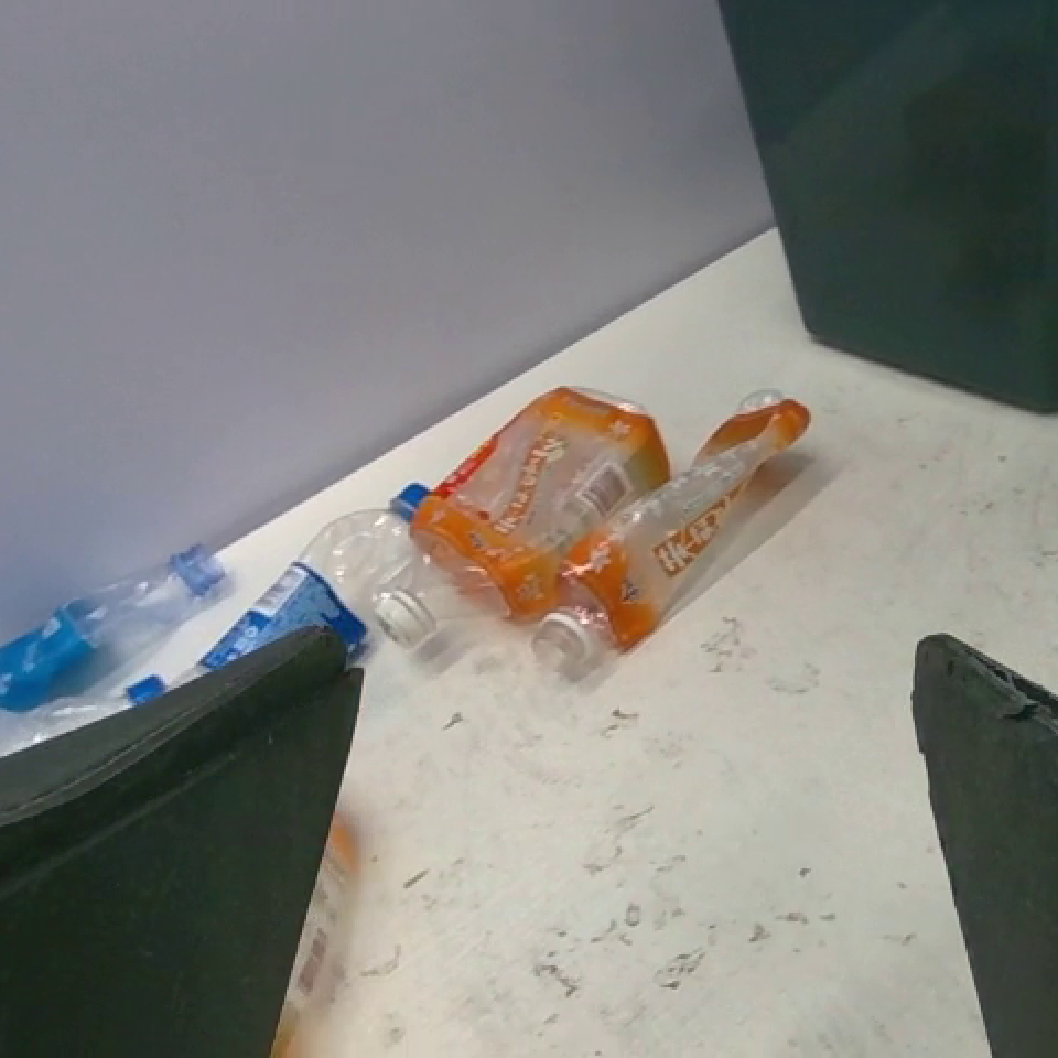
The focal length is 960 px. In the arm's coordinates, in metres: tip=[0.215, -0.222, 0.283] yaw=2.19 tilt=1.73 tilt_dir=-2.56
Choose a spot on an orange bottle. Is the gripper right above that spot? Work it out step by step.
Orange bottle: pixel (571, 457)
Spot straight below the gripper: below the picture
Error right in the picture ≈ -0.099 m
Error up in the picture ≈ 0.354 m
Picture right, in the arm's axes = (cos(yaw), sin(yaw)) = (cos(2.19), sin(2.19)) = (-0.580, 0.814)
Picture up, in the arm's axes = (-sin(yaw), cos(yaw)) = (-0.814, -0.580)
Move = error right × picture right + error up × picture up = -0.099 × (-0.580, 0.814) + 0.354 × (-0.814, -0.580) = (-0.231, -0.286) m
Goal = tip + move = (0.215, -0.222) + (-0.231, -0.286) = (-0.016, -0.508) m
Distance to move = √((-0.231)² + (-0.286)²) = 0.368 m
Lined up (within 0.02 m)? 0.368 ≥ 0.02, so no
